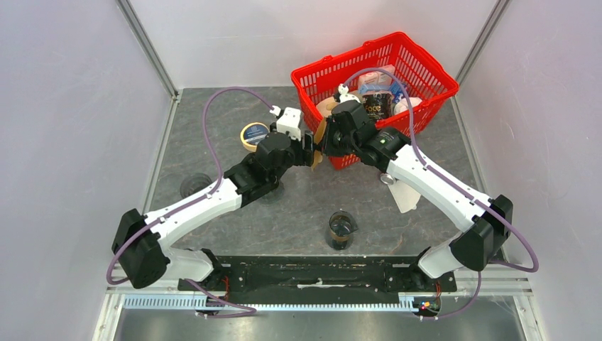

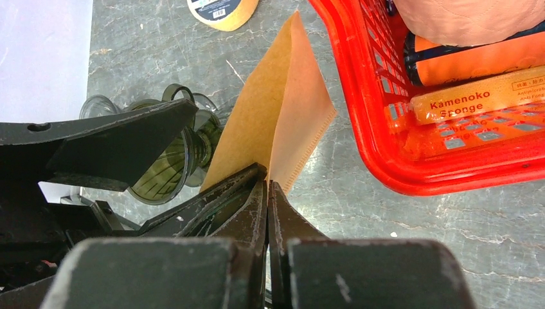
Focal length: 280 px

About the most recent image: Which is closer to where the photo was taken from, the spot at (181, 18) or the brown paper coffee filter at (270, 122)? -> the brown paper coffee filter at (270, 122)
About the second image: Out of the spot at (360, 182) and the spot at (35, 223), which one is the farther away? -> the spot at (360, 182)
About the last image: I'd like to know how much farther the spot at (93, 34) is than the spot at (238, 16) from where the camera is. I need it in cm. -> approx. 17.5cm
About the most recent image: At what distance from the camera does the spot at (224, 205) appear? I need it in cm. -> approx. 12.9cm
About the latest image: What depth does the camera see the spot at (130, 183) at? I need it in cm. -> approx. 18.0cm
